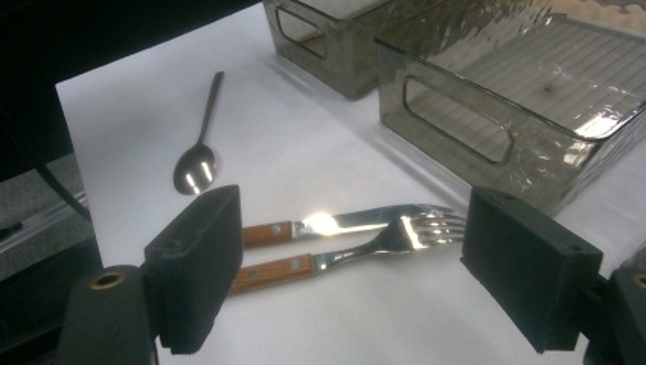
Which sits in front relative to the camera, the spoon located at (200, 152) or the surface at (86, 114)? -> spoon located at (200, 152)
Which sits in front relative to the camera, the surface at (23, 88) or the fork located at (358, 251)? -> fork located at (358, 251)
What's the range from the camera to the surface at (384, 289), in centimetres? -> 19.5
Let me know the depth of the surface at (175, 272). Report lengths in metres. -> 0.065
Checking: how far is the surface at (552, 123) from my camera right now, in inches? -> 6.2
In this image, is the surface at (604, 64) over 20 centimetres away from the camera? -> Yes
